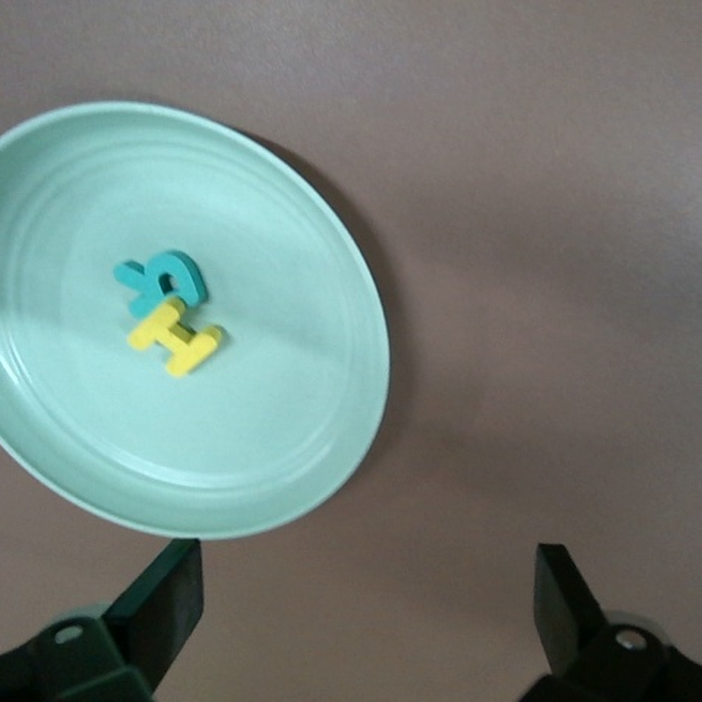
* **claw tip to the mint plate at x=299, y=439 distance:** 124 millimetres
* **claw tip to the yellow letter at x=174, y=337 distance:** 149 millimetres
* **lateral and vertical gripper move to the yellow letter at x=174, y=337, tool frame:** left: 94 millimetres / up: 63 millimetres
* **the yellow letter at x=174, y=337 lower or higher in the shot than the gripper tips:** higher
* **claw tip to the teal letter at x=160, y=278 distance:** 162 millimetres
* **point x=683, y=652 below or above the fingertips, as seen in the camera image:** below
